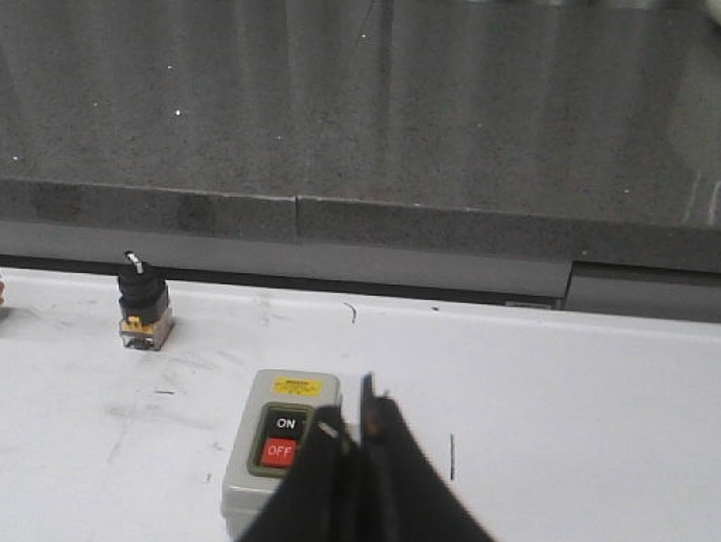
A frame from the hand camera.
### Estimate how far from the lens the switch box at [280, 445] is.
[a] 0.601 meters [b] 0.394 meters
b

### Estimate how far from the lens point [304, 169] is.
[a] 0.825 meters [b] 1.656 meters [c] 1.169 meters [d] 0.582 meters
d

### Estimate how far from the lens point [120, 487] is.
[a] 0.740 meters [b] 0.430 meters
b

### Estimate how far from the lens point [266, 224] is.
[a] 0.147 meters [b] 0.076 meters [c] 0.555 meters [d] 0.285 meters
c

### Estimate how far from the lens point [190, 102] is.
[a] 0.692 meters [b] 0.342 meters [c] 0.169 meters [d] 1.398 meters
a

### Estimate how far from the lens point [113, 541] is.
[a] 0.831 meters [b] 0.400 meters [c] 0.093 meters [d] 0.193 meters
b

